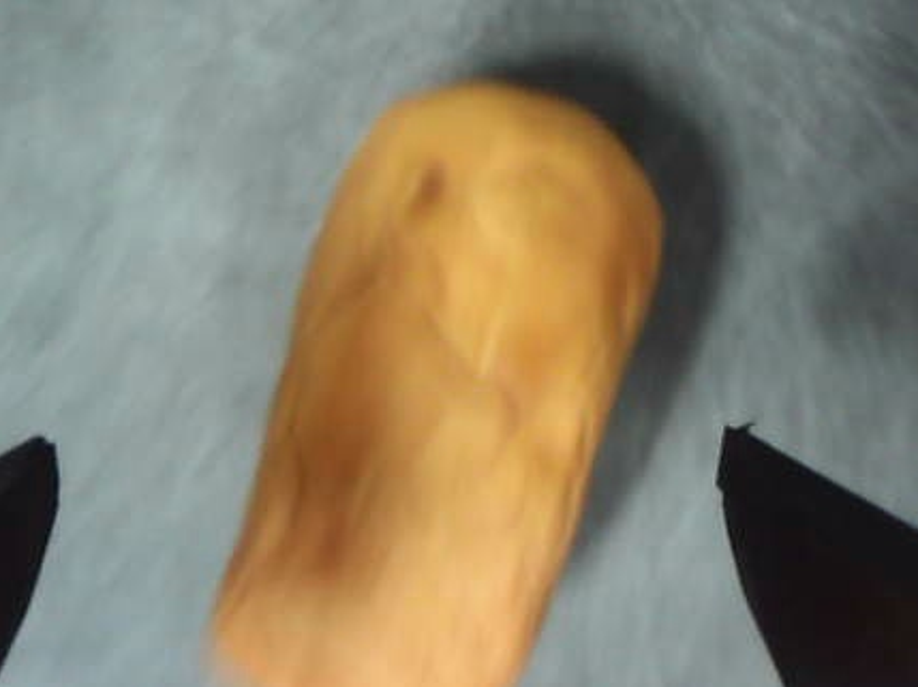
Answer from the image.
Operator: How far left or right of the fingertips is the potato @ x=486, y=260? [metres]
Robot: Looks like 0.01 m right.
